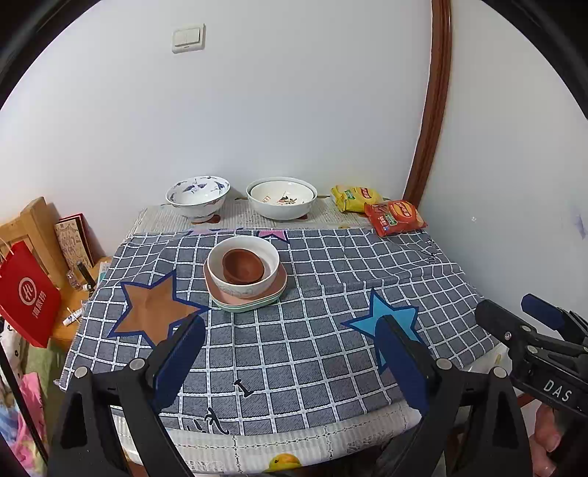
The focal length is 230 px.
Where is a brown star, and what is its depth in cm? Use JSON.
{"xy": [151, 315], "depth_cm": 33.9}
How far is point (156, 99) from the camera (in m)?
0.43
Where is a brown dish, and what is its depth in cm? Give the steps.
Pixel: (241, 265)
Edges: (222, 266), (264, 266)
Span in pixels = 264 − 222 = 42 px
Actual span ≈ 7.2 cm
Distance from the camera = focal length × actual span / span in pixels = 230 × 7.2 / 42 = 39.4 cm
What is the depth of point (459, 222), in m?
0.60
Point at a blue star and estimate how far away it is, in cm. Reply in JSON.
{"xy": [405, 315], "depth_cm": 39.0}
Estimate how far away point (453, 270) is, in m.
0.50
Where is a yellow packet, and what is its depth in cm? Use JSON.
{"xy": [350, 199], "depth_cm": 64.4}
